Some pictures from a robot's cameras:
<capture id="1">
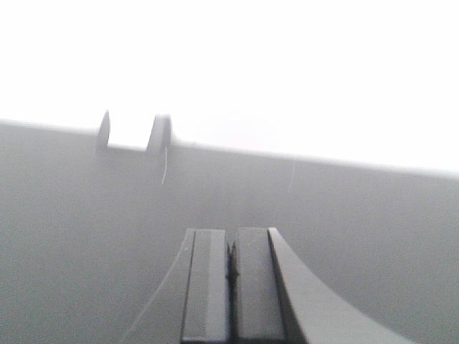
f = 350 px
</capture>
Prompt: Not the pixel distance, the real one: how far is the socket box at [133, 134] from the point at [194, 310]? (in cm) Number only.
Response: 74.3

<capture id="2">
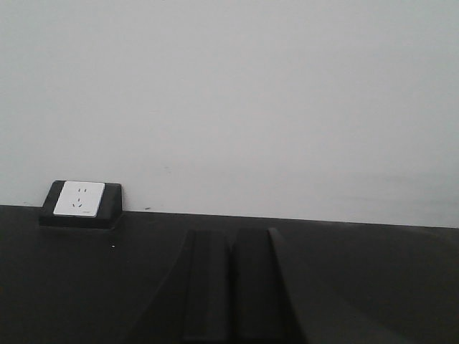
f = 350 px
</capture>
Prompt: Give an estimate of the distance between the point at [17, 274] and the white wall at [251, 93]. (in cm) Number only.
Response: 55.7

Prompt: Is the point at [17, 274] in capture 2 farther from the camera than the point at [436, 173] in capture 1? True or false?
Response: false

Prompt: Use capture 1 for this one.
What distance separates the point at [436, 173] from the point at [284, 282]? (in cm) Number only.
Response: 78.8

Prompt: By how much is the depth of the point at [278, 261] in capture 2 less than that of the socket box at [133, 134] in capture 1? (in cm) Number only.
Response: 69.3

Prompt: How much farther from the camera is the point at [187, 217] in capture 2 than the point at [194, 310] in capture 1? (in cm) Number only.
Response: 76.0

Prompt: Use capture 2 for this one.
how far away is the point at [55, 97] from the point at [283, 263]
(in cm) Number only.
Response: 79.8

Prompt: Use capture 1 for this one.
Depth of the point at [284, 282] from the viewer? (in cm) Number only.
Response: 8.7

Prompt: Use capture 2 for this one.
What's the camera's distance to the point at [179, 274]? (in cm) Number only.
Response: 9.3

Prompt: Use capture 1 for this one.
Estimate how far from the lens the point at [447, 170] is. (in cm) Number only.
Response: 78.0

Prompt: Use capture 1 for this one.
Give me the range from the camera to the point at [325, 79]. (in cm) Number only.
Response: 75.3

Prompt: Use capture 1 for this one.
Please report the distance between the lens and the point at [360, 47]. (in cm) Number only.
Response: 72.0

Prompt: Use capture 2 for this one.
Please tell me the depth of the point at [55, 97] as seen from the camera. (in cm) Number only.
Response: 77.4

